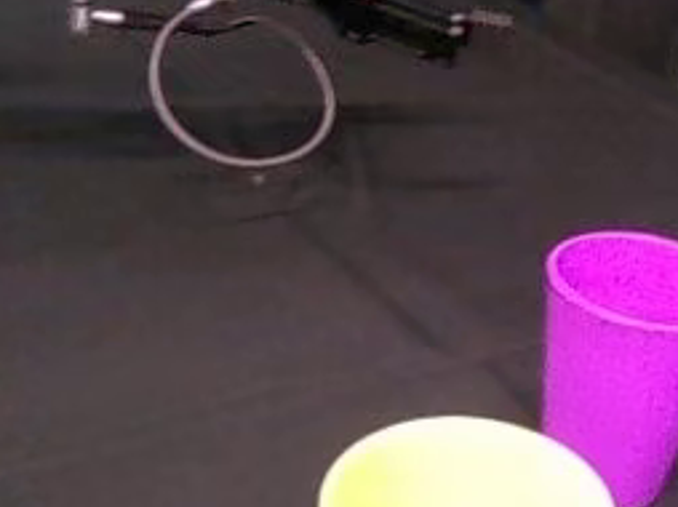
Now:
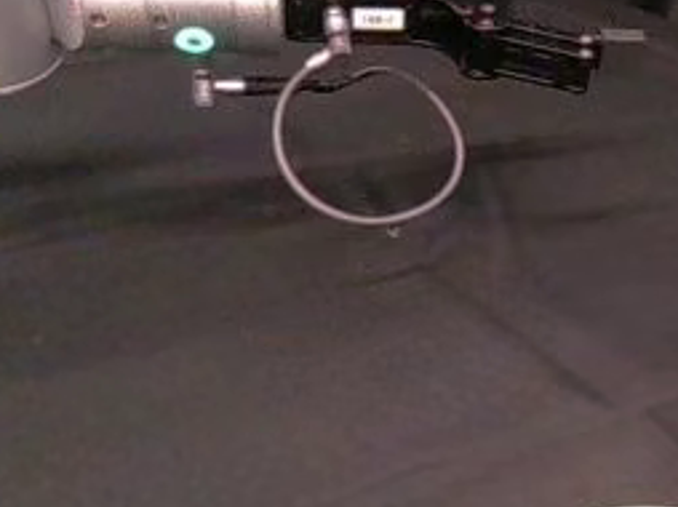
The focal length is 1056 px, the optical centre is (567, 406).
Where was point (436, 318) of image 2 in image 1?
[295, 261]
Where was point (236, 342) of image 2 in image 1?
[98, 264]
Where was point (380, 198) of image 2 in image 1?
[249, 143]
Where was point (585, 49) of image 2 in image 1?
[455, 26]
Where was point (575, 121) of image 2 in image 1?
[441, 93]
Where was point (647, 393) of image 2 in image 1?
[485, 345]
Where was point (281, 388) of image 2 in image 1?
[141, 310]
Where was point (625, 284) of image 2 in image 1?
[475, 248]
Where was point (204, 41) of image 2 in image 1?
out of view
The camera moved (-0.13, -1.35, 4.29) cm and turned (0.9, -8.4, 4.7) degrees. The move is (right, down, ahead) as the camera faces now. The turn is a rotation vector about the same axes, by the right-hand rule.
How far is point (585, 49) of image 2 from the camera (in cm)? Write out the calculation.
Same point in image 1: (455, 26)
Lens distortion: small
With the camera's turn undone = (455, 26) rotated by (-0.9, 8.4, -4.7) degrees = (581, 51)
Shift in x = 581 − 585 = -4 px, too small to triangulate
Depth ≈ 43.1 cm
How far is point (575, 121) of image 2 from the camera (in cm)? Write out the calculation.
Same point in image 1: (441, 93)
Lens distortion: small
With the camera's turn undone = (441, 93) rotated by (-0.9, 8.4, -4.7) degrees = (572, 118)
Shift in x = 572 − 575 = -3 px, too small to triangulate
Depth ≈ 64.8 cm
